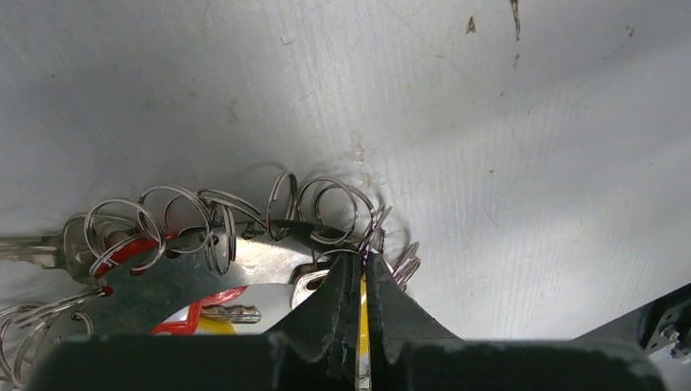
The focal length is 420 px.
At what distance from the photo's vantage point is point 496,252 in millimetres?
194

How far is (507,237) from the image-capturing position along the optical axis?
0.19 meters

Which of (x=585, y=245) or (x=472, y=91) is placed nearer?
(x=472, y=91)

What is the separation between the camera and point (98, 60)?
104 millimetres

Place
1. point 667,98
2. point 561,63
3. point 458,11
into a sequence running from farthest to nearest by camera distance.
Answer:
point 667,98
point 561,63
point 458,11

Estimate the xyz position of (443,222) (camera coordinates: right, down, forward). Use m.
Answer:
(0.041, 0.011, 0.171)

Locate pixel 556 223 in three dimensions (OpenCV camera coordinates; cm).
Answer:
(10.4, 1.4, 19.8)

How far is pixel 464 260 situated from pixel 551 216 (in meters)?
0.05

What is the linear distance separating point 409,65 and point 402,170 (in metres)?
0.04

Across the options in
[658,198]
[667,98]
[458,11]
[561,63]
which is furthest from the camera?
[658,198]

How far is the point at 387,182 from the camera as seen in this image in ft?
0.50

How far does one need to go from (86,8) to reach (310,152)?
6.7 cm

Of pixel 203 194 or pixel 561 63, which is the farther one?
pixel 561 63

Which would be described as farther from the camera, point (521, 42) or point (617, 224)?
point (617, 224)

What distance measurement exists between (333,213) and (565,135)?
10.3 cm

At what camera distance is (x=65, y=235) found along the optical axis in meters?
0.12

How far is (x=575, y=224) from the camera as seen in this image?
0.20m

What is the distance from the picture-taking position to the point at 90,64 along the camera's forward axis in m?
0.10

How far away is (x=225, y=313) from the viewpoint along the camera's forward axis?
15.4 centimetres

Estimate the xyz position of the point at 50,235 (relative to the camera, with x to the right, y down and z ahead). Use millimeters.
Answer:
(-83, 11, 121)

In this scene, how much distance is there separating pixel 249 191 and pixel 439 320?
4.96 inches

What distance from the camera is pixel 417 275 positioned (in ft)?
0.60

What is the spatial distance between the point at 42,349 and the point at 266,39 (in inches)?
4.64
